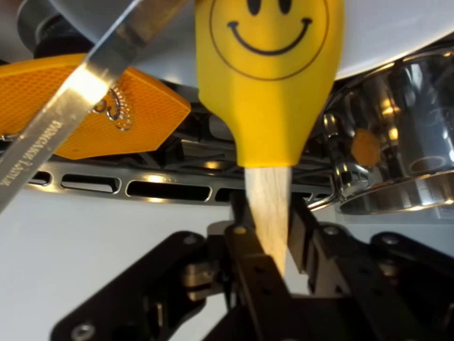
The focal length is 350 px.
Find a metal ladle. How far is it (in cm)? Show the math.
Pixel: (35, 141)
Edges: (48, 101), (77, 126)
Size in pixels = sqrt((77 - 48)**2 + (126 - 101)**2) = 38 px
Physical size ~ 1.7 cm
Distance from the camera = focal length * physical size / size in pixels = 350 * 1.7 / 38 = 15.7 cm
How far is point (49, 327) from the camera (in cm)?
43.2
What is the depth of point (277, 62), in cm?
13.8
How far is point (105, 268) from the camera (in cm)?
48.3
